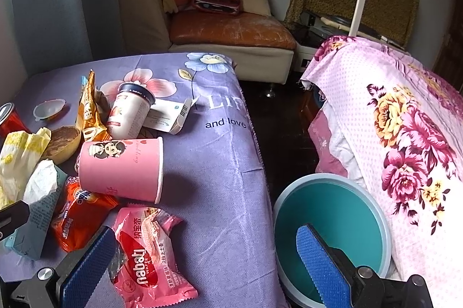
Let me know whether the pink cup located at (x=119, y=168) exceeds 10 cm in width.
Nope
The pink snack wrapper located at (x=148, y=281) is how far from the camera? Measure in centimeters. Leave out the unit.
17.9
How far do you reckon the pink snack wrapper located at (x=148, y=281) is from the pink cup located at (x=119, y=168)? Measure in centimeters. Leave out the unit.
11.0
